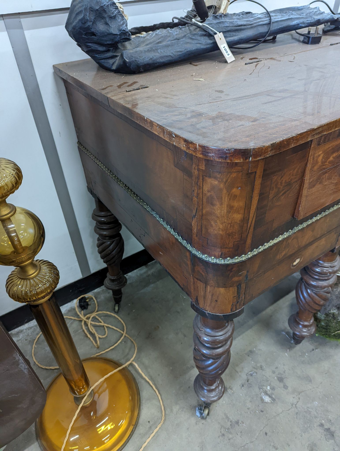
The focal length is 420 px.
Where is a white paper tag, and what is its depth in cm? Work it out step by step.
Position in the image: (224, 47)
Endpoints: (217, 33), (231, 61)
Span in the image = sqrt((231 - 217)^2 + (61 - 33)^2) = 31 px
Actual span ≈ 8.1 cm
Distance = focal length * actual span / span in the image = 420 * 8.1 / 31 = 109.7 cm
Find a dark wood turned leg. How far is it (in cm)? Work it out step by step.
Position in the image: (110, 249)
Endpoints: (97, 199), (118, 311)
Span in the image = sqrt((118 - 97)^2 + (311 - 199)^2) = 114 px
Actual span ≈ 37.5 cm
Distance = focal length * actual span / span in the image = 420 * 37.5 / 114 = 138.2 cm
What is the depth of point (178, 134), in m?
0.736
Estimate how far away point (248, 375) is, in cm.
133.4
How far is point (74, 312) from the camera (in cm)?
157.0
